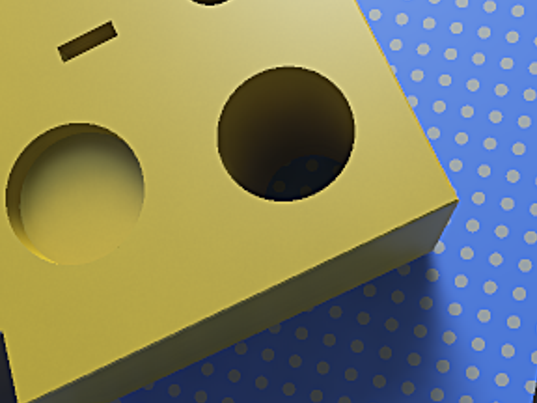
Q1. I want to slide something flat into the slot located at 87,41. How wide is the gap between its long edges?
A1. 0.4 centimetres

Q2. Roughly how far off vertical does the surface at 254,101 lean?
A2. 0°

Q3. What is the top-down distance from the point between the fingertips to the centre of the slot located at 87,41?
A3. 9.4 centimetres

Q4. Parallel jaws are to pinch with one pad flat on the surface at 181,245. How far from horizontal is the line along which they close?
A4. 90°

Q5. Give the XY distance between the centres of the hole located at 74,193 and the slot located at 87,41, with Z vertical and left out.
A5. 3.6 centimetres

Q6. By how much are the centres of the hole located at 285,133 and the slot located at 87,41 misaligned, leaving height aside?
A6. 5.3 centimetres

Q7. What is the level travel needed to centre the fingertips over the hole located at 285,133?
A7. 5.4 centimetres

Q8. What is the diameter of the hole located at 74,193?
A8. 3.3 centimetres

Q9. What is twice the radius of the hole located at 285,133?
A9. 3.1 centimetres

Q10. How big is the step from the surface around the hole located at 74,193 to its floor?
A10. 0.7 centimetres

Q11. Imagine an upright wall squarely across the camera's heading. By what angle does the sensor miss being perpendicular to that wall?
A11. 15°

